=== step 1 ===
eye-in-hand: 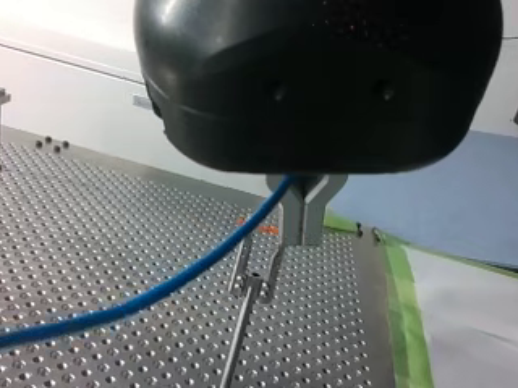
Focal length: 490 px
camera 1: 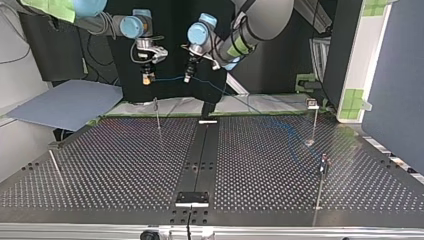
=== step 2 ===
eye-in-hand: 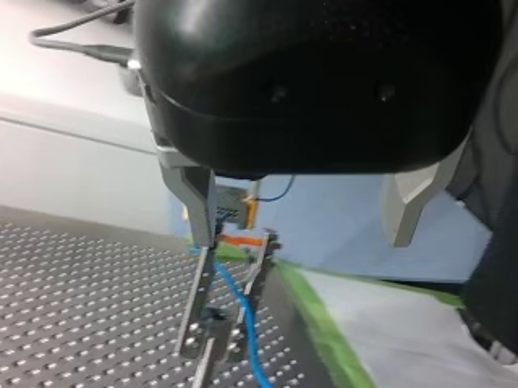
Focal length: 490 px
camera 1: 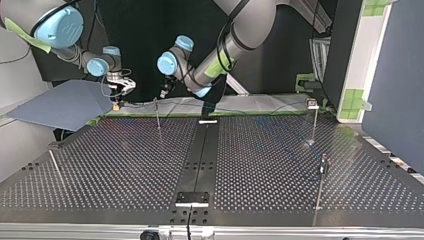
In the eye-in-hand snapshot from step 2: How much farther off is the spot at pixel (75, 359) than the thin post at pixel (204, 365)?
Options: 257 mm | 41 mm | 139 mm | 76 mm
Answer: 139 mm
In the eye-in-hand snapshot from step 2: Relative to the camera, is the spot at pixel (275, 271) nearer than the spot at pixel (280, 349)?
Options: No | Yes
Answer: No
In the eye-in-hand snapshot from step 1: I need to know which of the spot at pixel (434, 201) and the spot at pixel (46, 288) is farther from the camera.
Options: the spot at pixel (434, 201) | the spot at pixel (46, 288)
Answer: the spot at pixel (434, 201)
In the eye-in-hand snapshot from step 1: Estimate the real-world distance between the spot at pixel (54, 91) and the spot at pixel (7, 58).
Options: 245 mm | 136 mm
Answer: 136 mm
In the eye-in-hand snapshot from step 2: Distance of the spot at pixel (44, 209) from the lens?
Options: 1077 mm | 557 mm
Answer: 1077 mm
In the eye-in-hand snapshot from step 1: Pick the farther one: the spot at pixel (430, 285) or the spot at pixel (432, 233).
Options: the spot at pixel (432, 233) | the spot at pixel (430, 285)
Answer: the spot at pixel (432, 233)
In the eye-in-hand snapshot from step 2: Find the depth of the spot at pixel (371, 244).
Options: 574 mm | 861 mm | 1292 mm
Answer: 861 mm
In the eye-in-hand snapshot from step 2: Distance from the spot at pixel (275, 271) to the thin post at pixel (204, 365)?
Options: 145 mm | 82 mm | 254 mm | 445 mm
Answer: 445 mm
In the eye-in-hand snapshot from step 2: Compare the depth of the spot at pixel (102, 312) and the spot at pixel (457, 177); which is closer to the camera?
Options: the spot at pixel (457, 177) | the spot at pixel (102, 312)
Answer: the spot at pixel (102, 312)
